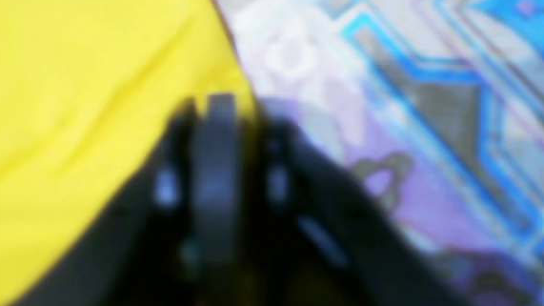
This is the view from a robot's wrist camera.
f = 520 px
[request] How far is the spot at (506, 32) from me, looking through this camera? Round it.
[reply] The estimated depth of the spot at (506, 32) from the camera is 12cm.
[request] how far apart the spot at (226, 35) and the spot at (506, 32)
Round it.
[reply] The distance of the spot at (226, 35) from the spot at (506, 32) is about 6cm.
[request] What distance is the spot at (318, 108) from the camera at? Round it.
[reply] The camera depth at the spot at (318, 108) is 12cm.
[request] What's the camera depth reading for the spot at (537, 110)? Round it.
[reply] Looking through the camera, the spot at (537, 110) is about 12cm away.
[request] Depth reading at the spot at (230, 13)? Round it.
[reply] Looking through the camera, the spot at (230, 13) is about 13cm away.
[request] i need the depth for the spot at (226, 35)
Round it.
[reply] The spot at (226, 35) sits 13cm from the camera.
